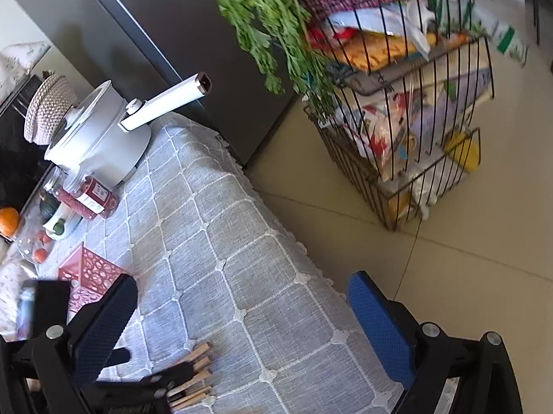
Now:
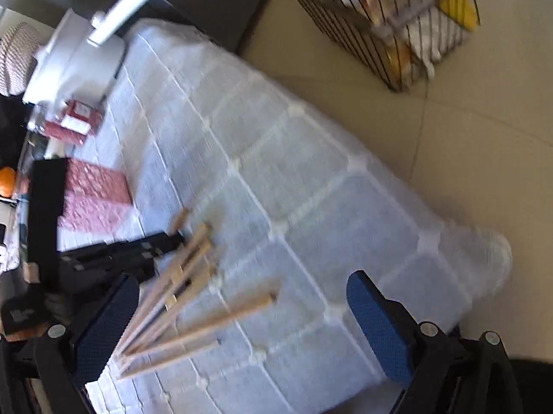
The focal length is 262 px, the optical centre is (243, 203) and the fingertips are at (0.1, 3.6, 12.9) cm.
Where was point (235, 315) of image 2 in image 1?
out of view
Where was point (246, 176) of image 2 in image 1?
[249, 327]
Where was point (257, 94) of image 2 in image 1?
[269, 254]
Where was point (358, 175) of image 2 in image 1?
[338, 345]
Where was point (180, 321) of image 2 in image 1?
out of view
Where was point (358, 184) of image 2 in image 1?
[337, 352]
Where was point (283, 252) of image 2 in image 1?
[269, 391]
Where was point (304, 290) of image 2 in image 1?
out of view
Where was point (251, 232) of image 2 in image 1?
[245, 370]
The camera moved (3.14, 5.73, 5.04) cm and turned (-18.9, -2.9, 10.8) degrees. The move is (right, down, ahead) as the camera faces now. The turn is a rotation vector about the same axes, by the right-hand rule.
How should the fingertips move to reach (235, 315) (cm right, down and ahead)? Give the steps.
Same point in image 1: out of view, so can't triangulate
Depth ≈ 19.8 cm
Right of the camera ≈ -0.6 cm
Down from the camera ≈ 9.0 cm
Offset = (right, down, depth) - fingertips = (-0.6, 9.0, 19.8) - (0.1, 3.6, 12.9) = (-0.7, 5.4, 6.9) cm
Between the fingers? no
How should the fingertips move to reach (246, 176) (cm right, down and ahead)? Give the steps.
Same point in image 1: (249, 327)
Lens distortion: too large to triangulate
Depth ≈ 21.9 cm
Right of the camera = (x - centre x) · depth / focal length = (246 - 243) · 21.9 / 262 = 0.3 cm
Down from the camera = (y - centre y) · depth / focal length = (176 - 203) · 21.9 / 262 = -2.3 cm
Offset = (right, down, depth) - fingertips = (0.3, -2.3, 21.9) - (0.1, 3.6, 12.9) = (0.2, -5.9, 9.0) cm
Between the fingers? no
